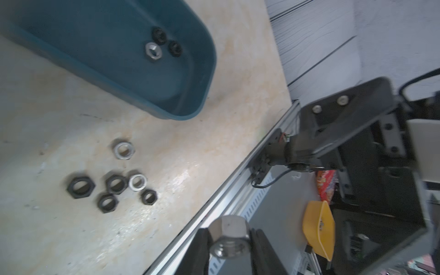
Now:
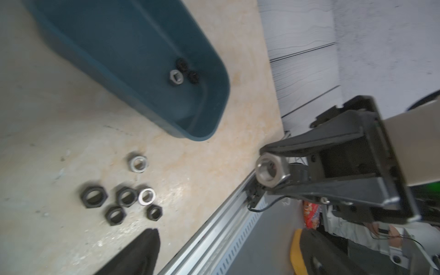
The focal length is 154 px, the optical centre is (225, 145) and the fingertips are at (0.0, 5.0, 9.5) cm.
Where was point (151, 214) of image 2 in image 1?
[146, 199]
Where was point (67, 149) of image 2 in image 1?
[45, 142]
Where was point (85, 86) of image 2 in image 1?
[50, 73]
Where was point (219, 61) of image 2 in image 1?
[201, 27]
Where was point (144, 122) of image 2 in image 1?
[125, 106]
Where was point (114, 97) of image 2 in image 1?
[85, 82]
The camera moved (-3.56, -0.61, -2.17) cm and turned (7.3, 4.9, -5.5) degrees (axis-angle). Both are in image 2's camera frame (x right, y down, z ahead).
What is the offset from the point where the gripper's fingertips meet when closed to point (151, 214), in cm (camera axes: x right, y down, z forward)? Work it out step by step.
In image 1: (146, 199)
Lens distortion: small
With the camera's turn undone = (146, 199) rotated by (-7.3, -4.9, 5.5) degrees = (117, 216)
Shift in x = 117 - 151 = -34 px
Pixels from centre = 117 - 225 = -108 px
Depth = (focal length * move right - pixels from centre * move ahead) / shift = (154 * (-3.56) - (-108) * (-2.17)) / (-34) = (-548.24 - 234.36) / (-34) = -782.6 / (-34) = 23.0 cm
Right of the camera: about -11.1 cm
Down from the camera: about 9.7 cm
From the fingertips = (right, down, depth) - fingertips = (-11.1, 9.7, 23.0) - (0.0, 5.0, 9.5) = (-11.1, 4.7, 13.5) cm
Would the fingertips close on that exact spot? no
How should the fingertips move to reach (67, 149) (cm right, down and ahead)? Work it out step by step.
In image 1: (45, 142)
Lens distortion: small
With the camera's turn undone = (45, 142) rotated by (-7.3, -4.9, 5.5) degrees = (11, 143)
Shift in x = 11 - 67 = -56 px
Pixels from centre = 11 - 225 = -214 px
Depth = (focal length * move right - pixels from centre * move ahead) / shift = (154 * (-3.56) - (-214) * (-2.17)) / (-56) = (-548.24 - 464.38) / (-56) = -1012.62 / (-56) = 18.1 cm
Right of the camera = (x - centre x) * depth / focal length = (67 - 225) * 18.1 / 154 = -18.6 cm
Down from the camera = (y - centre y) * depth / focal length = (149 - 145) * 18.1 / 154 = 0.5 cm
From the fingertips = (right, down, depth) - fingertips = (-18.6, 0.5, 18.1) - (0.0, 5.0, 9.5) = (-18.6, -4.5, 8.6) cm
Would the fingertips close on that exact spot? no
